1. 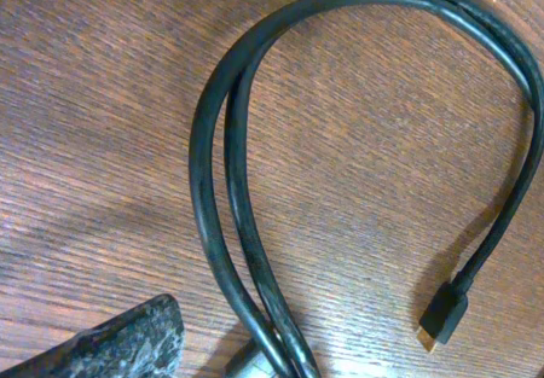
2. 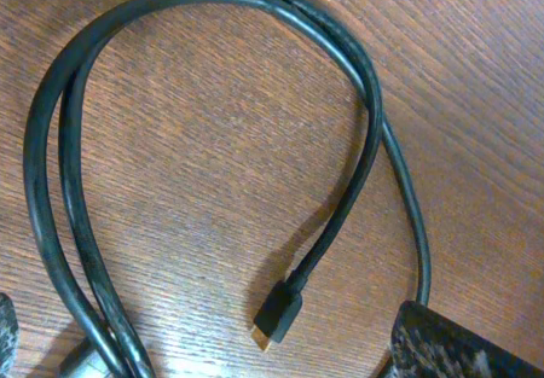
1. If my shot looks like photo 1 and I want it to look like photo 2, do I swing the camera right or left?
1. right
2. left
1
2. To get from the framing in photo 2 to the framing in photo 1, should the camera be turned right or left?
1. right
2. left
2
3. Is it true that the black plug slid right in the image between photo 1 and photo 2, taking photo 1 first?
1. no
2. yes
1
